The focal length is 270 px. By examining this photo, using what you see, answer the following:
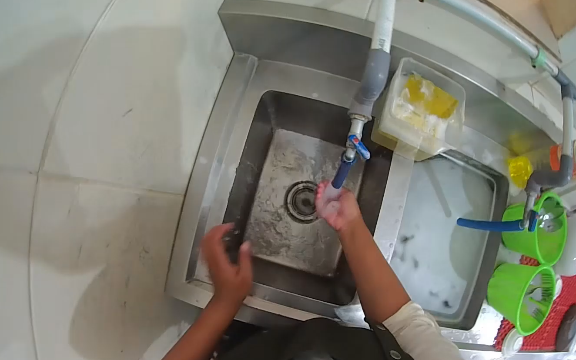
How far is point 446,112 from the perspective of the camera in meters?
0.428

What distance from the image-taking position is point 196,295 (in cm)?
51.2

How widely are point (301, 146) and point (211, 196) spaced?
1.236 feet

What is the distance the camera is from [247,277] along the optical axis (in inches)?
15.59

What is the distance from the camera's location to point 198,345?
336 millimetres

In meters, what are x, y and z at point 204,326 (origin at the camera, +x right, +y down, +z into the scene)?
(-0.133, 0.228, 0.360)

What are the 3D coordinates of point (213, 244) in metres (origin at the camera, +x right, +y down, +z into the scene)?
(-0.119, 0.101, 0.404)

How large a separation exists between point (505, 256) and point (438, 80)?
47.4cm

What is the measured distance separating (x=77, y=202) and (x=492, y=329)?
910 millimetres

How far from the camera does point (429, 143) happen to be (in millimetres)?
447

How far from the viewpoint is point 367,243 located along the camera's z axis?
0.467m

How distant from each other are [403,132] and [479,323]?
52.6 cm

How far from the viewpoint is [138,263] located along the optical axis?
0.380 metres

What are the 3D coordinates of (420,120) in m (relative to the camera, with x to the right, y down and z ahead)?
(0.242, -0.117, 0.442)

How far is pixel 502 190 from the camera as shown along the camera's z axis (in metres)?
0.560

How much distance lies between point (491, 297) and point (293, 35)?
74.4 centimetres

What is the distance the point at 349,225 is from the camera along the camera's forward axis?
0.496 m
